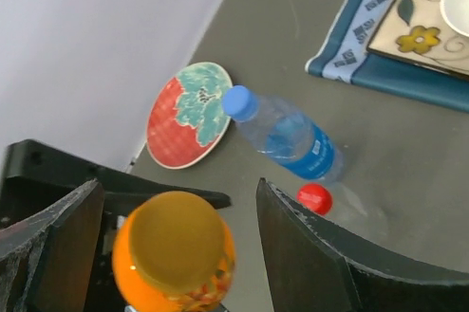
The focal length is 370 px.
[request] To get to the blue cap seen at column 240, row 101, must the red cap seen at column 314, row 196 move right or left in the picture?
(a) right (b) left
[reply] (b) left
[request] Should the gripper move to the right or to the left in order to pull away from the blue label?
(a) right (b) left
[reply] (b) left
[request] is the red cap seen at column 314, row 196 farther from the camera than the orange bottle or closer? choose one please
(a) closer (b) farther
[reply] (b) farther
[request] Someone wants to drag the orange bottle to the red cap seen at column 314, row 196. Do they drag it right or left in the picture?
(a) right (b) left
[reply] (a) right
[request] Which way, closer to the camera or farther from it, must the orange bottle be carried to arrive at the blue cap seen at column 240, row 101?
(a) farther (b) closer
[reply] (a) farther
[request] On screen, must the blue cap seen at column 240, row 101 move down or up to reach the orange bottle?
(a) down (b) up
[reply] (a) down
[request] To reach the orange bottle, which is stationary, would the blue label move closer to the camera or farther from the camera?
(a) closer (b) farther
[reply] (a) closer
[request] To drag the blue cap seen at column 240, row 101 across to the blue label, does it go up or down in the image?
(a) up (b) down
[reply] (b) down
